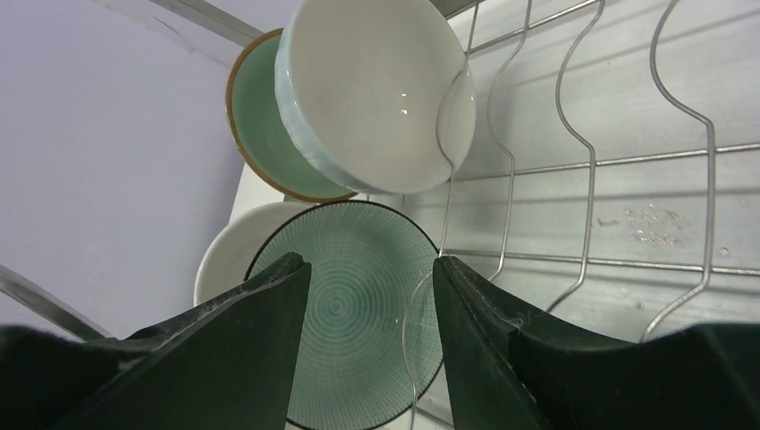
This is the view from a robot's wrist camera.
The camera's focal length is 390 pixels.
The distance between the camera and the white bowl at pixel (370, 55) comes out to 21.4cm.
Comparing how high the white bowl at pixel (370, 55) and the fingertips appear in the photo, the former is higher.
